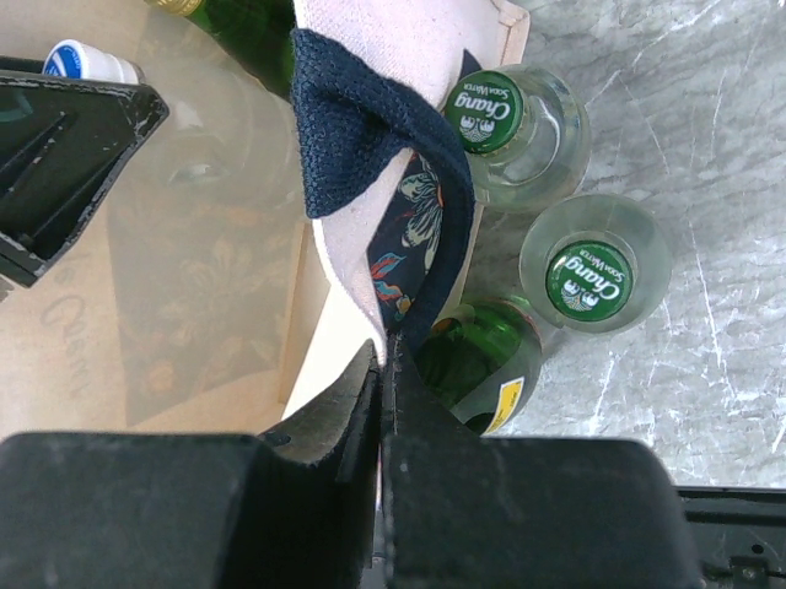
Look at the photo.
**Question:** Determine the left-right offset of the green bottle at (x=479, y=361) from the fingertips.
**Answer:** Right: 0.043 m

